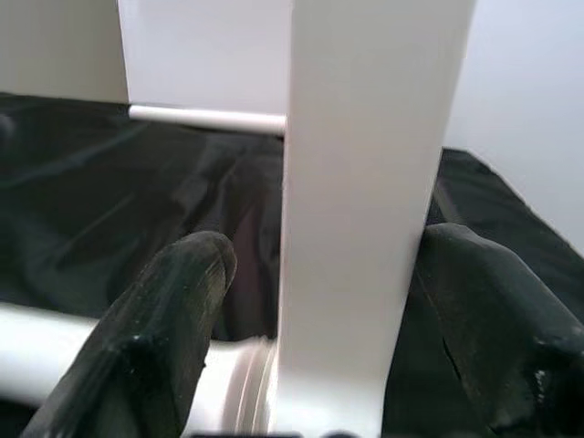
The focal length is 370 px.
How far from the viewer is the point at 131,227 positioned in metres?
0.265

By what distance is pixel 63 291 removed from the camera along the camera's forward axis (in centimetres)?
19.6

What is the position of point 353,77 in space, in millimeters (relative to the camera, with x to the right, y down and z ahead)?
(13, -28, 75)

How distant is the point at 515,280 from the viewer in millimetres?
65

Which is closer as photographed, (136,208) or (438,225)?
(438,225)

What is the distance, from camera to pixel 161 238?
25.8 cm

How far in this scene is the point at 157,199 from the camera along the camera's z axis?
12.42 inches

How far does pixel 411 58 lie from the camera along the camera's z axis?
0.241 ft

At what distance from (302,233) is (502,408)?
0.168 ft

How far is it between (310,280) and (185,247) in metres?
0.033

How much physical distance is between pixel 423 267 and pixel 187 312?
0.188 feet

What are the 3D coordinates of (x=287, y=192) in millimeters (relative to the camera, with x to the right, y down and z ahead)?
(-1, -5, 86)

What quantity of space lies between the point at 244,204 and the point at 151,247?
0.103m

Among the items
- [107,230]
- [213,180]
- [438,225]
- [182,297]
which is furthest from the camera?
[213,180]

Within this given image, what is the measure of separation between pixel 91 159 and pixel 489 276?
0.402 metres

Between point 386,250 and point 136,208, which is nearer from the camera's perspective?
point 386,250

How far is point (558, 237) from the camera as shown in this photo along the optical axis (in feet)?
1.172

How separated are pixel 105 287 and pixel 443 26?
20.2cm

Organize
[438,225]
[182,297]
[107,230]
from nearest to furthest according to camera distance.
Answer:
[182,297] → [438,225] → [107,230]

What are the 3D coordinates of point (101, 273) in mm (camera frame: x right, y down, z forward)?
(-110, 35, 213)

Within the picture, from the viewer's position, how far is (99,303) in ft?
0.627

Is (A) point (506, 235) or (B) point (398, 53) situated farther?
(A) point (506, 235)

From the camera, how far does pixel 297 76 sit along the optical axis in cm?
7.6
